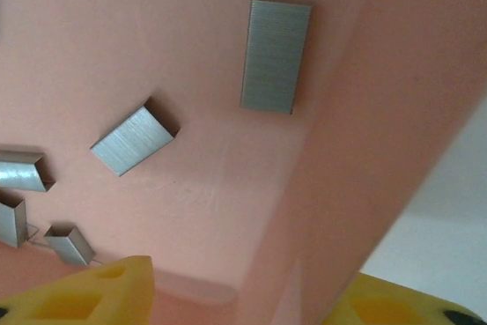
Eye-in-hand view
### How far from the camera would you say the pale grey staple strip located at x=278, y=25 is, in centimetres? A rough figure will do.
Roughly 8 centimetres

